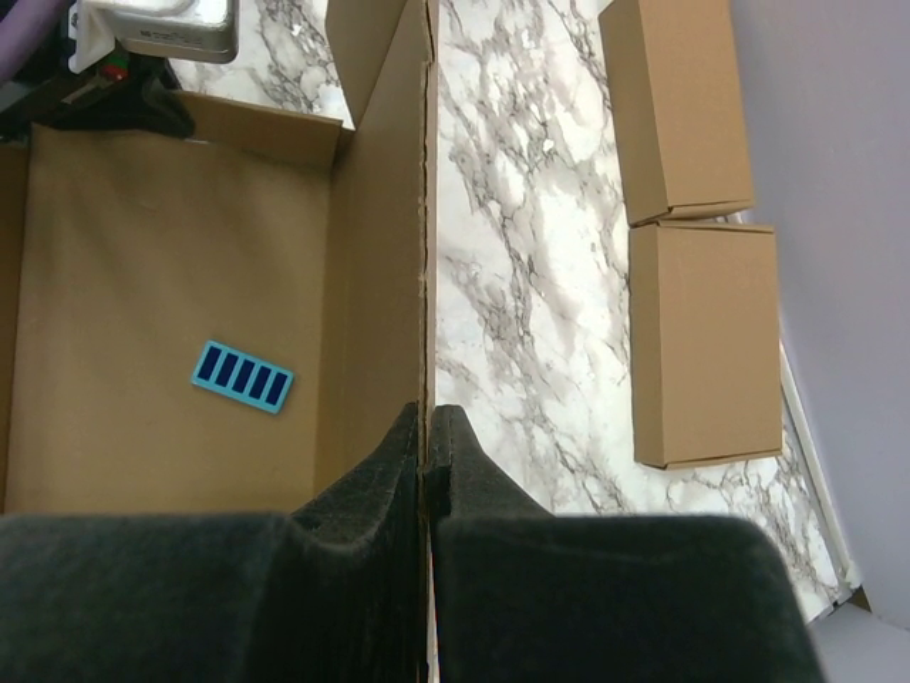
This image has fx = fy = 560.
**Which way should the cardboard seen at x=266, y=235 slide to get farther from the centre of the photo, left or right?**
Left

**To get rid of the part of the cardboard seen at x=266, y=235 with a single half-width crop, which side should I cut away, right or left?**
Left

